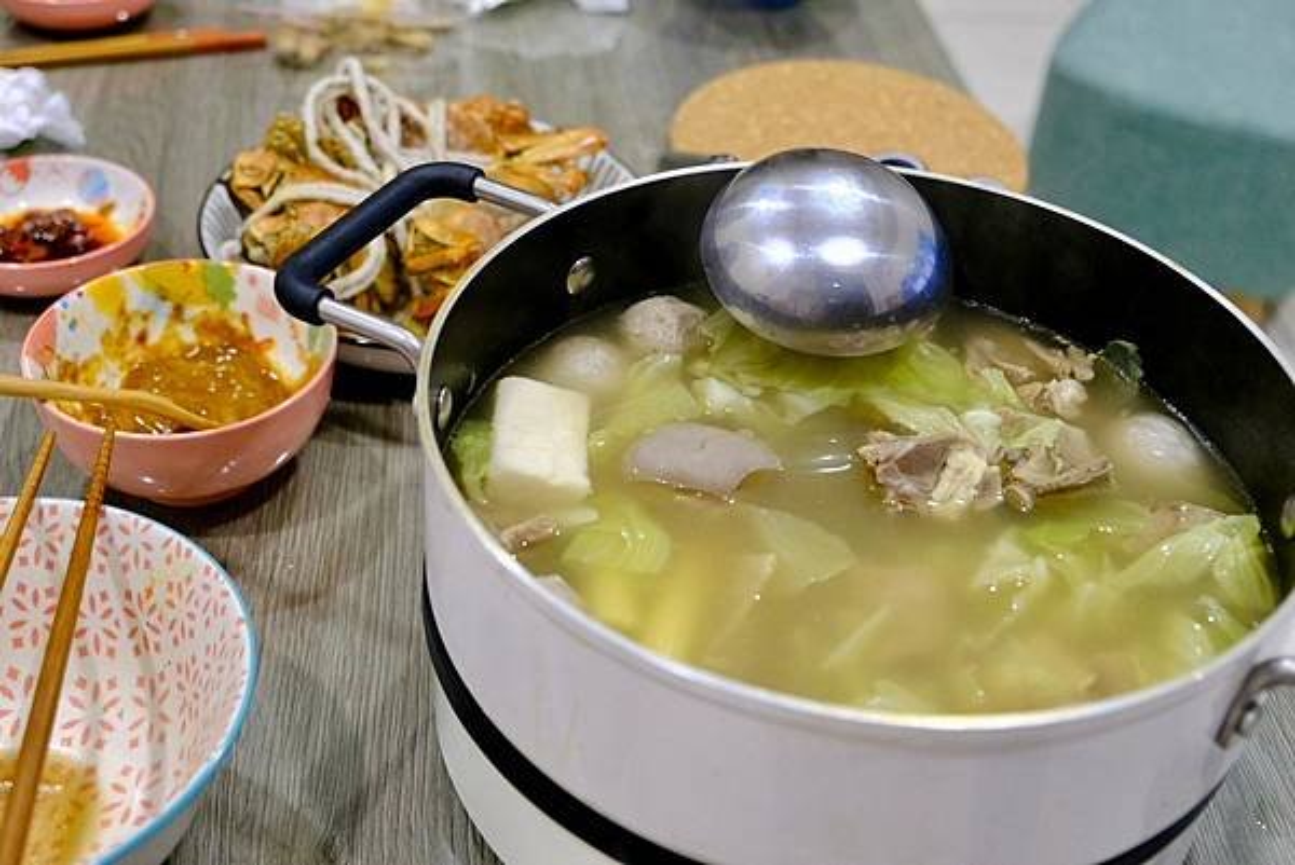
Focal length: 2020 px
Pick the farther one: the patterned bowl at (147, 322) or the meat piece at (698, 458).
the patterned bowl
Ranking the white tofu and the round cork coaster by distance from the camera, which comes out farther?
the round cork coaster
width of the plate of food at (372, 154)?
173 millimeters
Find the real distance, not the image one, between the white tofu at (538, 445) and the patterned bowl at (147, 322).
198 millimeters
